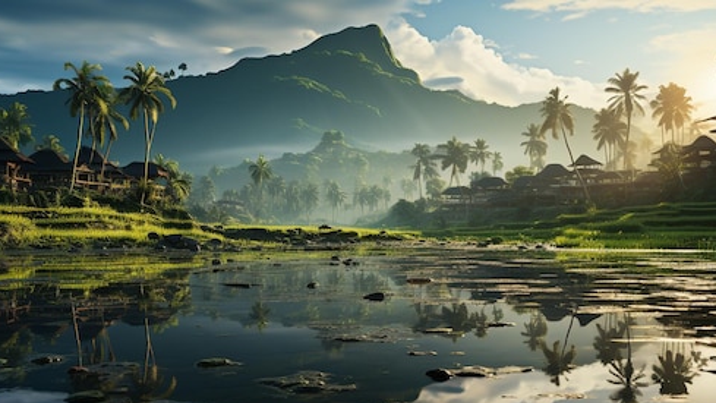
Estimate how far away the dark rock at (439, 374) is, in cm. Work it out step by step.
Endpoints: (425, 375), (454, 375)
Real size ≈ 38.3 cm
Size in the image = 454 − 425 = 29 px
Focal length ≈ 570 px
Depth = focal length × real size ÷ size in the image = 570 × 38.3 ÷ 29 = 752.8 cm
